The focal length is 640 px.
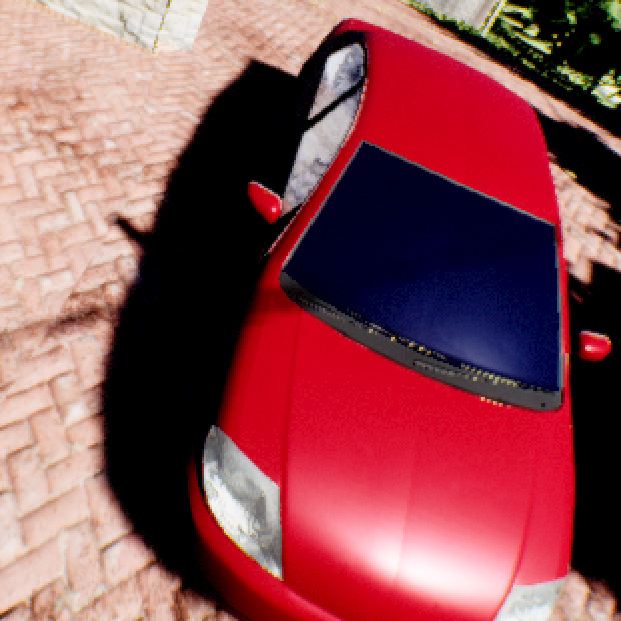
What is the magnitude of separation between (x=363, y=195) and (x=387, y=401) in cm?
110

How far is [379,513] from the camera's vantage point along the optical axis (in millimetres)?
2949

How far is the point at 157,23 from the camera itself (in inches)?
220

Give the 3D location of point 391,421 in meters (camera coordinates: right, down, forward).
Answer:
(0.35, 0.48, 3.14)

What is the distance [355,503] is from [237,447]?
1.78ft

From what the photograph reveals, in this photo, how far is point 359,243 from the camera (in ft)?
11.3

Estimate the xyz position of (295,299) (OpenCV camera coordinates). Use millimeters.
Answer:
(-86, -73, 3265)

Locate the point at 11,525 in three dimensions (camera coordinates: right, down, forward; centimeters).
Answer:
(-143, 100, 312)

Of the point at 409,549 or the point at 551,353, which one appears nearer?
the point at 409,549

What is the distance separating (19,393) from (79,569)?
0.94 metres

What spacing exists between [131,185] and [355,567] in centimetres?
308

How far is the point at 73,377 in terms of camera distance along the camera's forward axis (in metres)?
3.65

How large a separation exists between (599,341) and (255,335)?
2.04 m

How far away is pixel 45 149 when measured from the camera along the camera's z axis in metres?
4.43

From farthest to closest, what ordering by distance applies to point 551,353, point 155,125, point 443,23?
point 443,23 > point 155,125 > point 551,353

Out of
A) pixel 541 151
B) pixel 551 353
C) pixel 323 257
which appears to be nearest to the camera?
pixel 323 257

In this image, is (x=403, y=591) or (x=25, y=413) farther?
(x=25, y=413)

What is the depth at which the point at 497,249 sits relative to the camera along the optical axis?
12.1ft

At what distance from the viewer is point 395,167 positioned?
3637 millimetres

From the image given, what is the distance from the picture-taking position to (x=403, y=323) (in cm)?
342

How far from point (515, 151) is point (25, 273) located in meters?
3.18

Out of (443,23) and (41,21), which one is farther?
(443,23)

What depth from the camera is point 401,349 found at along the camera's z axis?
133 inches
